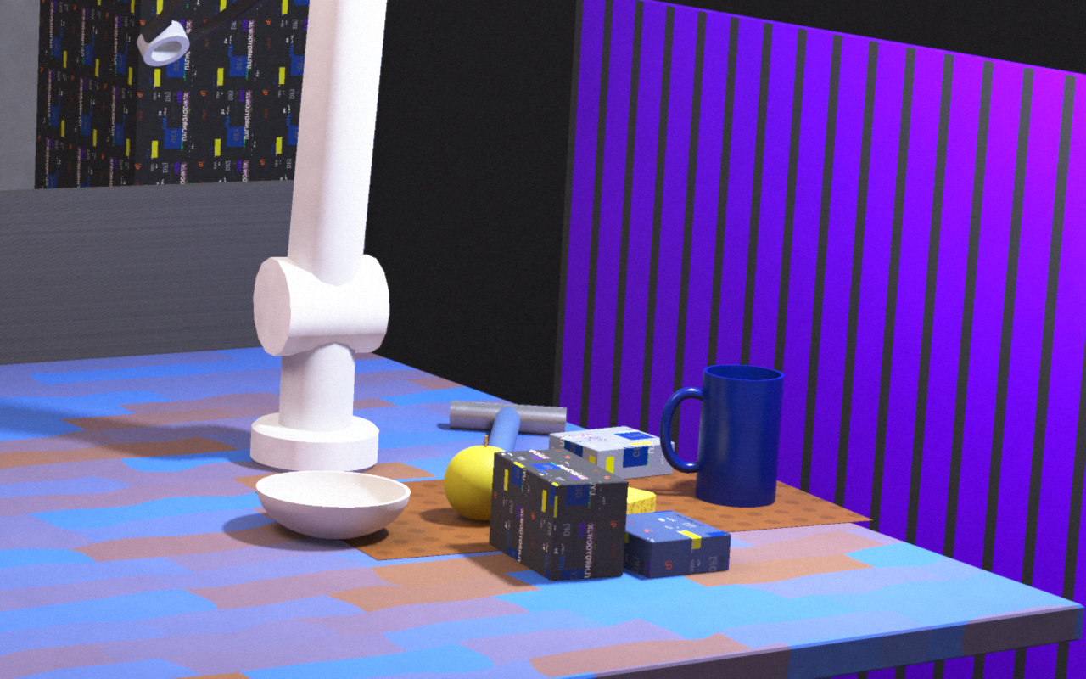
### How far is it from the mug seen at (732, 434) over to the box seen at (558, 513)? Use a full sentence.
The vector from the mug seen at (732, 434) to the box seen at (558, 513) has a length of 0.33 meters.

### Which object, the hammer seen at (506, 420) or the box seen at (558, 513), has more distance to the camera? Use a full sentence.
When the hammer seen at (506, 420) and the box seen at (558, 513) are compared by camera distance, the farther is the hammer.

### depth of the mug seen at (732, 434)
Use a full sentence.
Along the camera's viewing axis, the mug seen at (732, 434) is 2.92 meters out.

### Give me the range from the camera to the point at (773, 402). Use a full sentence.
In this image, the depth of the point at (773, 402) is roughly 2.92 meters.

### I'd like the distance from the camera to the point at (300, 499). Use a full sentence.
The photo places the point at (300, 499) at a depth of 2.80 meters.

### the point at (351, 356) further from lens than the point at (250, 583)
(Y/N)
Y

